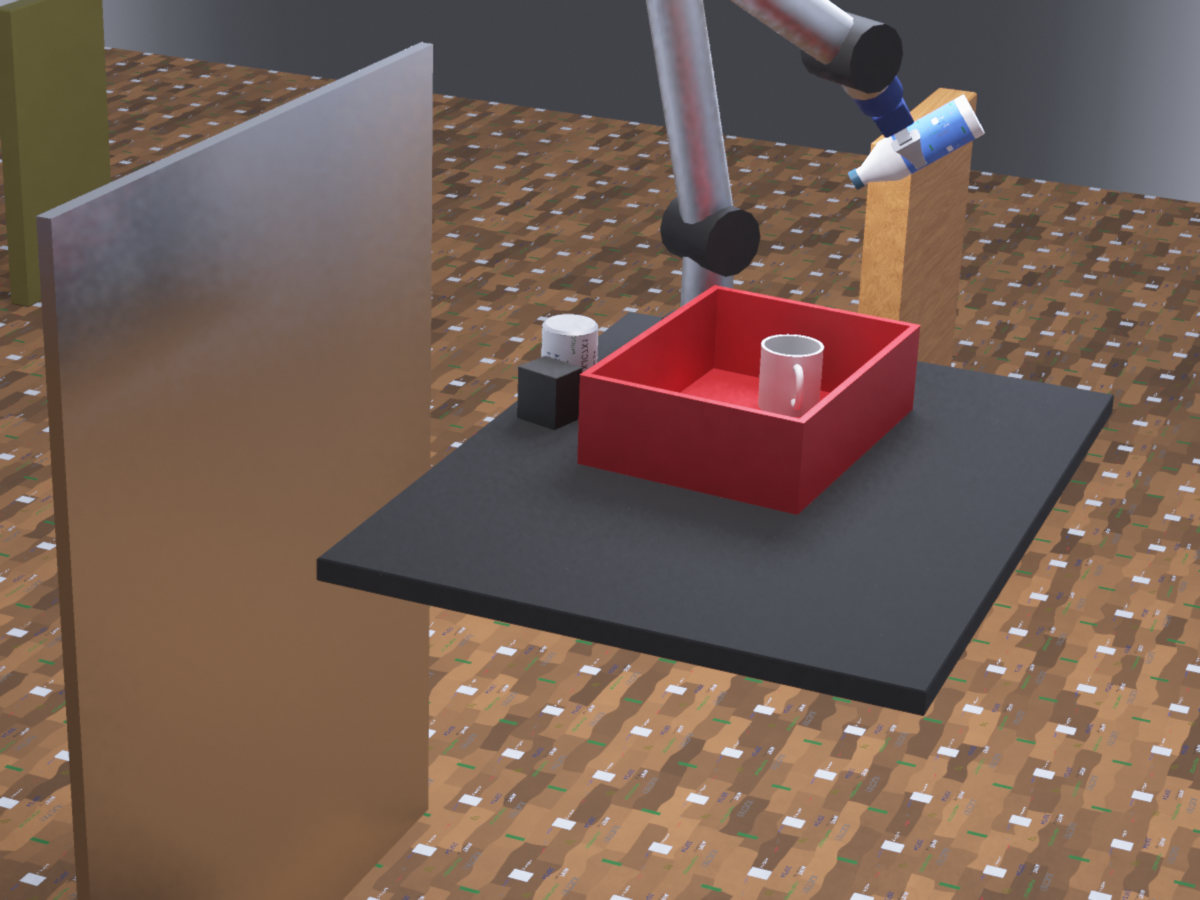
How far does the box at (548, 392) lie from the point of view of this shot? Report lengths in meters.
The depth is 3.14 metres.

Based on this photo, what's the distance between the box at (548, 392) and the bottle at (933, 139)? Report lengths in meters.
Around 0.78 metres.

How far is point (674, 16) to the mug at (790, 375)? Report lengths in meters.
About 0.50 metres apart.

